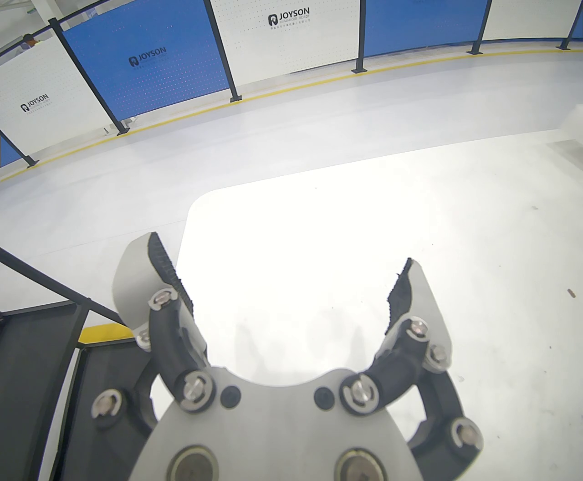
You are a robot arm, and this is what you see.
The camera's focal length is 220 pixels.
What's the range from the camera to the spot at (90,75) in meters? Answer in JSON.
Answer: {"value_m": 2.06}
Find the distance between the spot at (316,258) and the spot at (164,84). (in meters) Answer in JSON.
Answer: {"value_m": 2.89}
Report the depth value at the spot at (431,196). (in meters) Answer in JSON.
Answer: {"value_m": 0.33}
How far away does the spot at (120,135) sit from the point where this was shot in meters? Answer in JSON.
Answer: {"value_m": 2.58}
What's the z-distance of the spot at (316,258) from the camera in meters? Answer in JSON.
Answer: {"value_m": 0.29}
